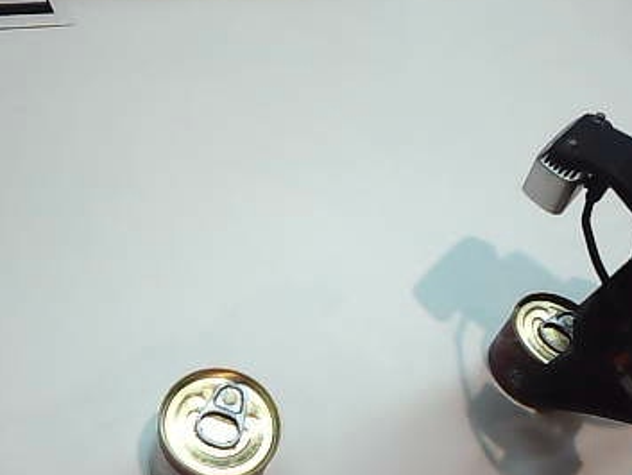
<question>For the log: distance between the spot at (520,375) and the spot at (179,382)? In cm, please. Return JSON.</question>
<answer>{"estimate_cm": 18.8}</answer>
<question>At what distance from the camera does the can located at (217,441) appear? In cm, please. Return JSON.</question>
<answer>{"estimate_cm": 35.2}</answer>
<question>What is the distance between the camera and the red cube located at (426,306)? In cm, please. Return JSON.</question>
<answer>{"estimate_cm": null}</answer>
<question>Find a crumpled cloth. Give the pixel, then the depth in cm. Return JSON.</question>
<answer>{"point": null, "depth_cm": null}</answer>
